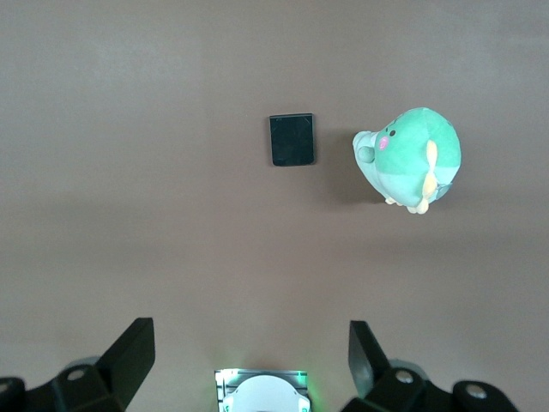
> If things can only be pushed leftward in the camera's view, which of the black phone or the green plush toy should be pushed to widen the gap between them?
the black phone
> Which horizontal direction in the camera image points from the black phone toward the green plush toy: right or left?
right
